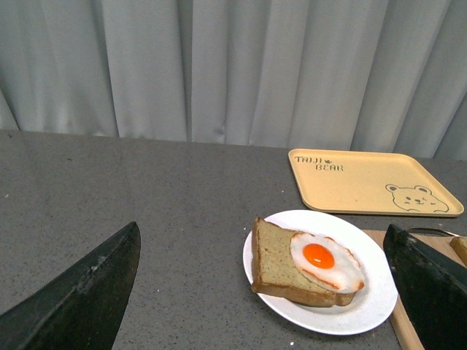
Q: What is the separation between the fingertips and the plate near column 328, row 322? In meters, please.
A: The Euclidean distance from the gripper fingertips to the plate near column 328, row 322 is 0.289 m.
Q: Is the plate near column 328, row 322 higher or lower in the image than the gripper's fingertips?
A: The plate near column 328, row 322 is lower in the image.
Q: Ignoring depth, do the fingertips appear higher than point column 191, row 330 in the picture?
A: Yes.
